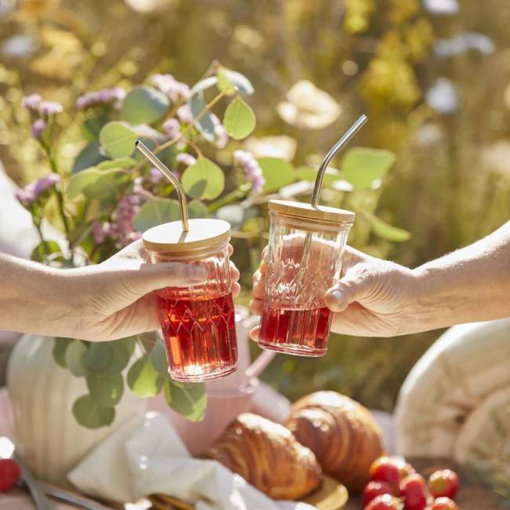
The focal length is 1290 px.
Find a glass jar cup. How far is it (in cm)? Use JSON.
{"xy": [198, 301], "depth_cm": 111.5}
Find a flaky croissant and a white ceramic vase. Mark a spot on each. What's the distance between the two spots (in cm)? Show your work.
Flaky croissant: at (267, 457), depth ≈ 139.4 cm
White ceramic vase: at (52, 410), depth ≈ 139.3 cm
Gap across the image ≈ 23.7 cm
Depth gap = 139.4 − 139.3 = 0.1 cm
Total distance = √(gap across the image² + depth gap²) = √(23.7² + 0.1²) = 23.7 cm
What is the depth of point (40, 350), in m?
1.405
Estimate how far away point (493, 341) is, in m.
1.548
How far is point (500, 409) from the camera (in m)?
1.535
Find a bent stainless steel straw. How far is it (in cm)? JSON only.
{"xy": [170, 178], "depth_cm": 109.8}
